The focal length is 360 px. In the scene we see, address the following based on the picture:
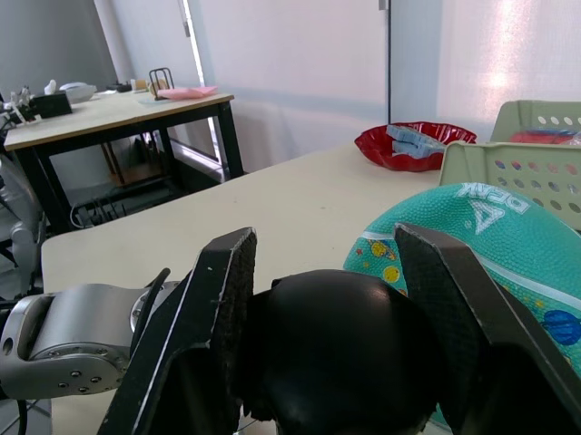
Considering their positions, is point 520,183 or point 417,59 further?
point 417,59

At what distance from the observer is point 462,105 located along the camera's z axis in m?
0.791

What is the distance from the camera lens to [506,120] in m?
0.606

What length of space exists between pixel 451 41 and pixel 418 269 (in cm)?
85.4

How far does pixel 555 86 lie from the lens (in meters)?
0.635

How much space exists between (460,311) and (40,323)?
0.831 feet

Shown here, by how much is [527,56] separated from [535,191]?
1.289 feet

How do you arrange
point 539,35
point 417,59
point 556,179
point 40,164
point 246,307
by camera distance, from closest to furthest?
point 246,307 → point 556,179 → point 539,35 → point 417,59 → point 40,164

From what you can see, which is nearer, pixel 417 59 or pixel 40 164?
pixel 417 59

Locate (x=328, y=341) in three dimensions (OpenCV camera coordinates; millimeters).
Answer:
(7, 24, 67)

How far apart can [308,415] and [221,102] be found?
1429mm

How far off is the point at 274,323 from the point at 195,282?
18mm

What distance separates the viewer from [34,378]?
0.205 meters

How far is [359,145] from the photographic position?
729mm

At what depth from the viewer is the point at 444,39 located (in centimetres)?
77.9

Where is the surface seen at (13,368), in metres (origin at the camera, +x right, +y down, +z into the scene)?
(-0.161, 0.089, 0.199)

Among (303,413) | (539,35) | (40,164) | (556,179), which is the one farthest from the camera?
(40,164)

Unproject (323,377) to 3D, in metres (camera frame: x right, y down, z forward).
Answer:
(0.006, 0.029, 0.063)

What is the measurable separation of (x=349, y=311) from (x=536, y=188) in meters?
0.449

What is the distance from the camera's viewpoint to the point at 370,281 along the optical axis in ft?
0.273

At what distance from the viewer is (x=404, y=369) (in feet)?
0.211

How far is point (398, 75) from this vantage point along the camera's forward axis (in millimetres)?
910

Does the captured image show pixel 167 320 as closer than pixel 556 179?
Yes
